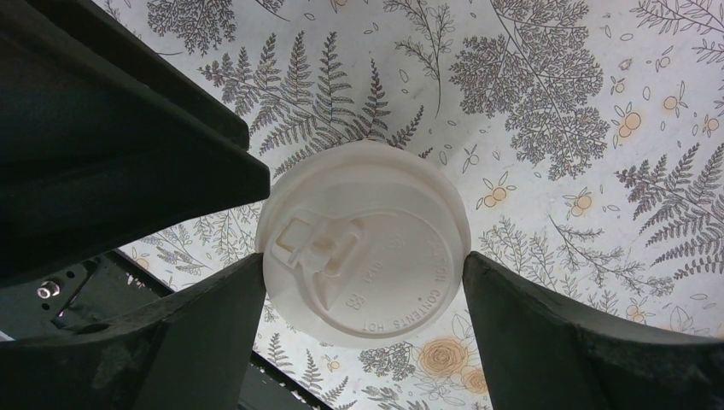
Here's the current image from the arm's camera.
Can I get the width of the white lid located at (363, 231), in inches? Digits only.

3.2

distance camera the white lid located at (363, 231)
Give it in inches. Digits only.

5.4

